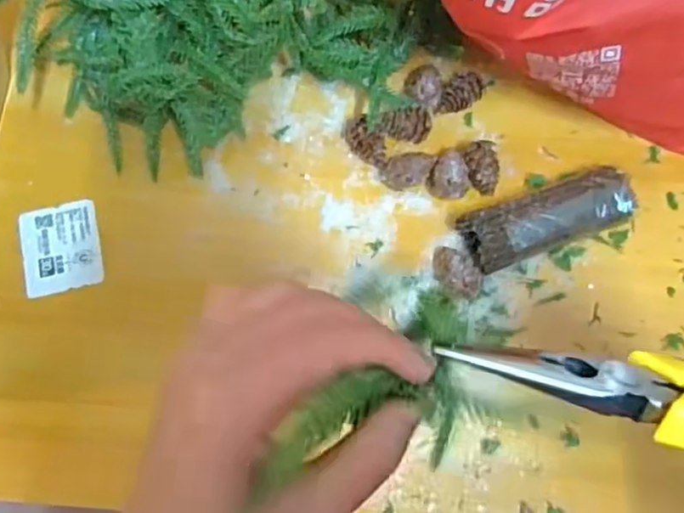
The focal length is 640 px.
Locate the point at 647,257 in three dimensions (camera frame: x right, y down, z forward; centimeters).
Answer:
(19.7, 0.1, 41.9)

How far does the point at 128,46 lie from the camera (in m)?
0.375

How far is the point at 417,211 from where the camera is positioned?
42.2cm

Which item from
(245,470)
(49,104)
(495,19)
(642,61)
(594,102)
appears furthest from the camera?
(49,104)

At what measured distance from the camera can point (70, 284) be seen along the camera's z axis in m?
0.404

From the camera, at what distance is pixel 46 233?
0.412 metres

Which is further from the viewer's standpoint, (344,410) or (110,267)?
(110,267)

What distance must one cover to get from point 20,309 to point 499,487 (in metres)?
0.308

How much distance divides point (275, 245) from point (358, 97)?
0.123m

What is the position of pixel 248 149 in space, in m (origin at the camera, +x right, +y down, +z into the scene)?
(-0.063, -0.072, 0.430)

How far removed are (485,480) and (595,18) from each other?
0.849 feet

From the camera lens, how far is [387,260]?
0.411 m

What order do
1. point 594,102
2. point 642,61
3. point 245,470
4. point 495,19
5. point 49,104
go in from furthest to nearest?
point 49,104, point 594,102, point 642,61, point 495,19, point 245,470

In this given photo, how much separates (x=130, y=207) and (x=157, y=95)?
7.7 cm

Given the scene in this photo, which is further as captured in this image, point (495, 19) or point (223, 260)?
point (223, 260)

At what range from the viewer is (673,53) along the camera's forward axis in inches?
14.17

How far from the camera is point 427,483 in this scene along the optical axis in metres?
0.370

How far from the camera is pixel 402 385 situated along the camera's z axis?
0.189 m

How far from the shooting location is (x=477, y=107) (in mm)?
450

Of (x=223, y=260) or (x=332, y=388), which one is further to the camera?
(x=223, y=260)

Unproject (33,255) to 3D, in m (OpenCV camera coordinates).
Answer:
(-0.198, -0.001, 0.408)

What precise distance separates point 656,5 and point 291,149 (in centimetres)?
22.6

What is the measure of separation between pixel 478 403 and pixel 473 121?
190 millimetres
